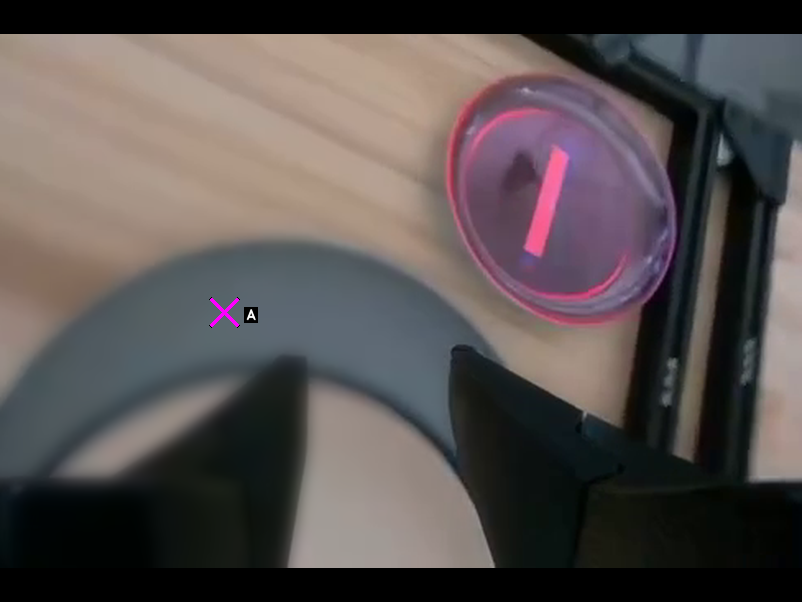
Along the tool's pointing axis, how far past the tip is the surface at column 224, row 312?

approximately 14.5 centimetres

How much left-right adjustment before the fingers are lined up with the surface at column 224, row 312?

left: 6.6 centimetres

